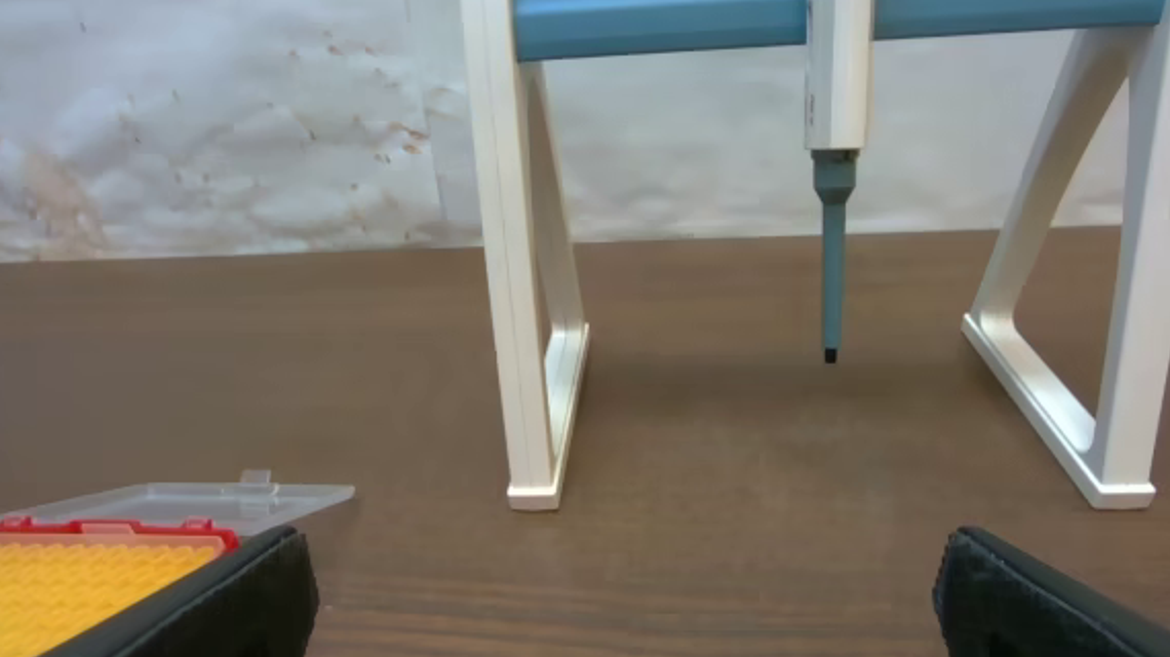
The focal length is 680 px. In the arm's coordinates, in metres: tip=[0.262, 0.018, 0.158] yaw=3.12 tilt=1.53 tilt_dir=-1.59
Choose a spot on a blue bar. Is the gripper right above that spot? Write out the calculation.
Blue bar: at (602, 7)
Where the gripper would land: below the image
Gap right in the image: about -0.011 m
Gap up in the image: about 0.237 m
Image right, in the arm's axes = (cos(yaw), sin(yaw)) = (cos(3.12), sin(3.12)) = (-1.000, 0.022)
Image up, in the arm's axes = (-sin(yaw), cos(yaw)) = (-0.022, -1.000)
Move = gap right * image right + gap up * image up = -0.011 * (-1.000, 0.022) + 0.237 * (-0.022, -1.000) = (0.006, -0.237) m
Goal = tip + move = (0.262, 0.018) + (0.006, -0.237) = (0.268, -0.219) m
Distance to move = sqrt(0.006^2 + (-0.237)^2) = 0.237 m
Lined up (within 0.02 m)? 0.237 >= 0.02, so no
